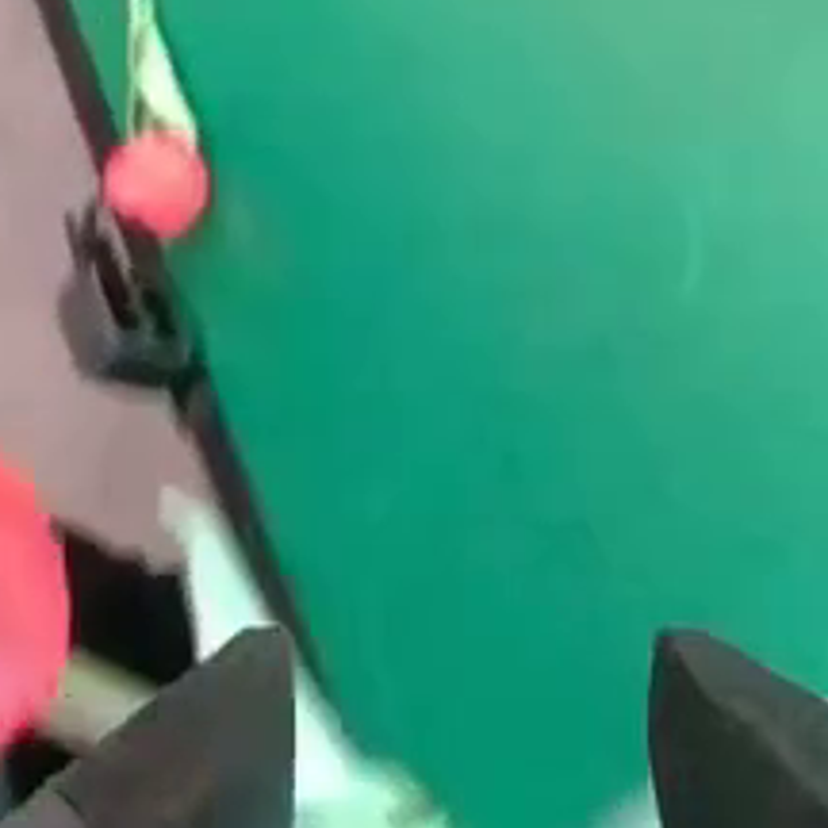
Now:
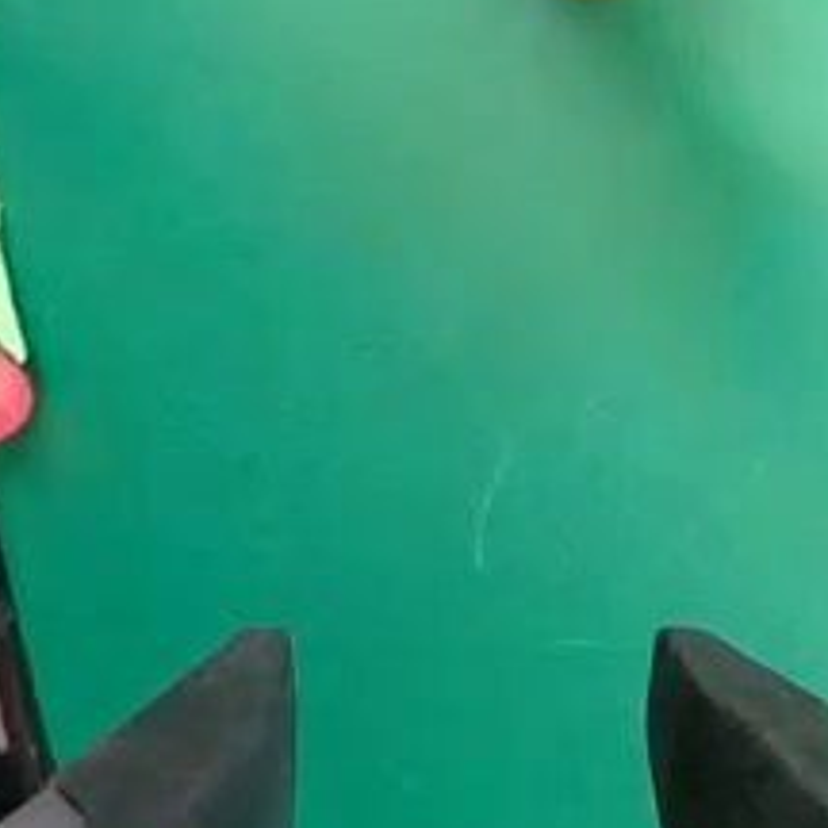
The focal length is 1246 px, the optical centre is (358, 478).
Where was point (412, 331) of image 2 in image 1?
[600, 55]
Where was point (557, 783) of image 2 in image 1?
[796, 510]
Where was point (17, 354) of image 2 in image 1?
[186, 132]
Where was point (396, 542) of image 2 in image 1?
[602, 281]
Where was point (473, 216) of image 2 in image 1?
out of view
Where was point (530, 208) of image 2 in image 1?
out of view
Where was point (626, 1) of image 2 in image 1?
out of view
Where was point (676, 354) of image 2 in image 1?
out of view
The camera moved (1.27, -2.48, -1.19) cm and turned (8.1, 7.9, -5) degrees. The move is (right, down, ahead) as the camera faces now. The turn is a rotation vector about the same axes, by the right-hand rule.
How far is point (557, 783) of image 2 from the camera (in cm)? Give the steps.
Same point in image 1: (796, 510)
Lens distortion: small
Without the rotation = (796, 510) rotated by (-8.1, -7.9, 5) degrees = (604, 714)
Parallax in y = 714 - 783 = -69 px
Pixels from centre = 714 - 478 = 236 px
Depth = (focal length * move down - pixels from centre * move ahead) / parallax = (1246 * (-2.48) - 236 * (-1.19)) / (-69) = (-3090.08 - (-280.84)) / (-69) = -2809.24 / (-69) = 40.7 cm
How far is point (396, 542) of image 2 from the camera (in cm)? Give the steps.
Same point in image 1: (602, 281)
Lens distortion: small
Without the rotation = (602, 281) rotated by (-8.1, -7.9, 5) degrees = (434, 475)
Parallax in y = 475 - 542 = -67 px
Pixels from centre = 475 - 478 = -3 px
Depth = (focal length * move down - pixels from centre * move ahead) / parallax = (1246 * (-2.48) - (-3) * (-1.19)) / (-67) = (-3090.08 - 3.57) / (-67) = -3093.65 / (-67) = 46.2 cm
